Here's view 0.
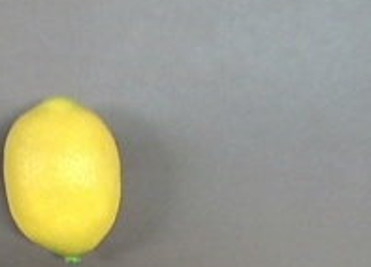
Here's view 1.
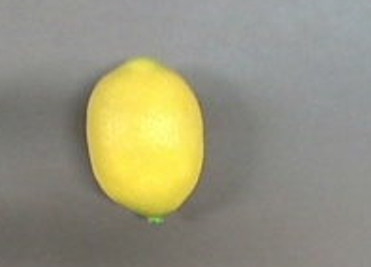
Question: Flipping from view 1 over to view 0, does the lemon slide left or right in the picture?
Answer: left

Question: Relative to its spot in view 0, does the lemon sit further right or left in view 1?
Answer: right

